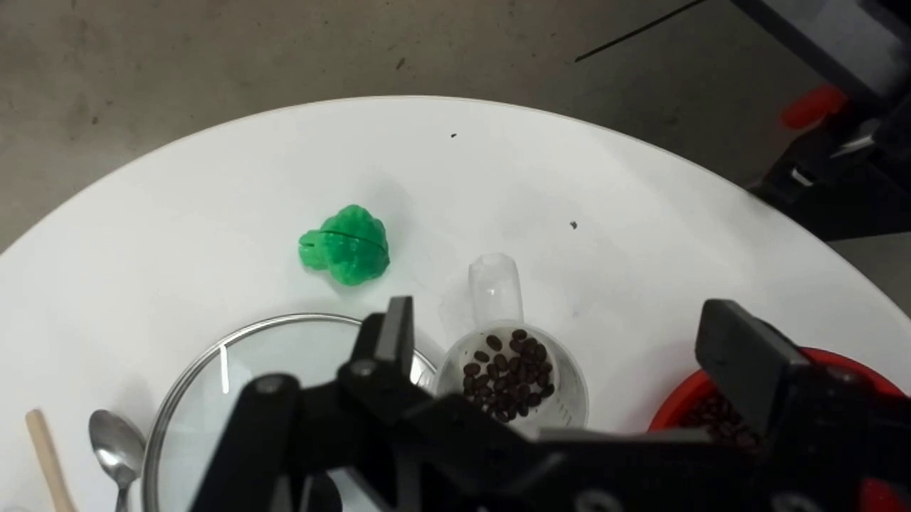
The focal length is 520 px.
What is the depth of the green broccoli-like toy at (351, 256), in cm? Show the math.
Actual size ≈ 4.8 cm
Edge pixels: (327, 219), (367, 281)
Size in pixels = √((367 - 327)² + (281 - 219)²) = 74 px
Depth = focal length · actual size / size in pixels = 520 · 4.8 / 74 = 33.7 cm
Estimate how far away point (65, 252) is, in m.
0.411
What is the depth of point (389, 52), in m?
1.102
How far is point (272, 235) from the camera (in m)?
0.395
